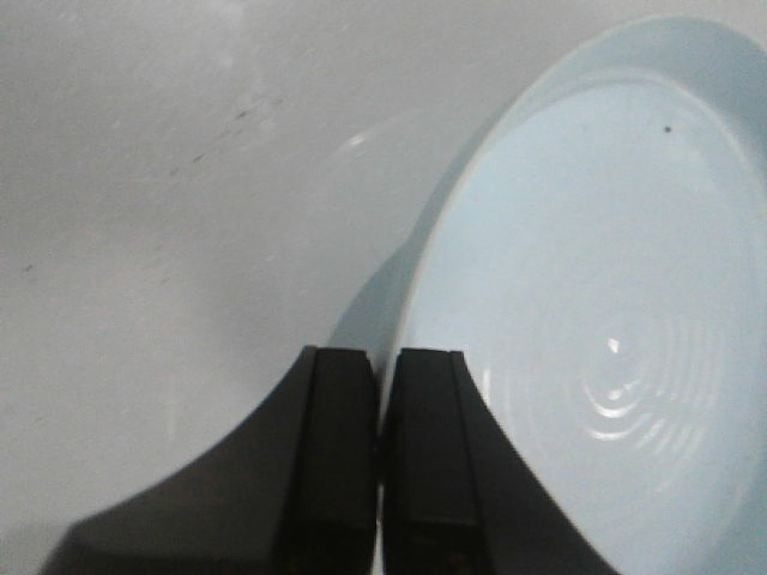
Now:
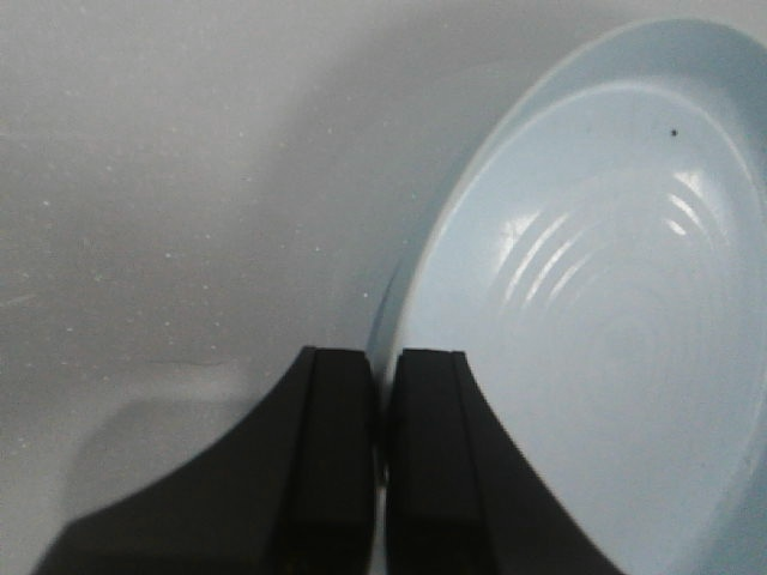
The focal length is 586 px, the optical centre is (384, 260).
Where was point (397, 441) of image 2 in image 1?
on the gripper
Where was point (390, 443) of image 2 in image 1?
on the gripper
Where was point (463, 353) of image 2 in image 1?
moved
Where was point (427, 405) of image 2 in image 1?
on the gripper
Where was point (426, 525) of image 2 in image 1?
on the gripper
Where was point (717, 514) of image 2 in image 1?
out of view
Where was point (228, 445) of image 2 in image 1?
on the gripper
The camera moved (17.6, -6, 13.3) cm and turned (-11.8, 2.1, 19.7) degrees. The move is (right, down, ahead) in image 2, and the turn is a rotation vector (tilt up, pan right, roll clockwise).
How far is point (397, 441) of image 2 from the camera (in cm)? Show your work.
In image 1: it moves with the camera, so can't triangulate
Depth ≈ 9.0 cm
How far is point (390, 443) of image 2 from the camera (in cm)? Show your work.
In image 1: it moves with the camera, so can't triangulate
Depth ≈ 9.7 cm
